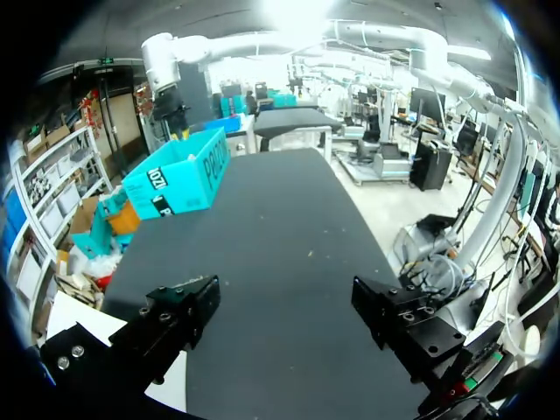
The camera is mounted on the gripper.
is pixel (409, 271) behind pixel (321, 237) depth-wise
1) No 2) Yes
2) Yes

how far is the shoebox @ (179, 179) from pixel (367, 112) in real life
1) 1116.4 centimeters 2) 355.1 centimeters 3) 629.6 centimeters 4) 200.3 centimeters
2) 355.1 centimeters

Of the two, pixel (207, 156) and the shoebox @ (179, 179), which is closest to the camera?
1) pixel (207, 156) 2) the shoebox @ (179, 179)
2) the shoebox @ (179, 179)

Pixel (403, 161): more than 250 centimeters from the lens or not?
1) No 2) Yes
1) No

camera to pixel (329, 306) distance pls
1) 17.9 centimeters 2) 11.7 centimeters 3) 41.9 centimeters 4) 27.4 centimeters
4) 27.4 centimeters

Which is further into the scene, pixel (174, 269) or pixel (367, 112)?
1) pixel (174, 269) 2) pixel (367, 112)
2) pixel (367, 112)

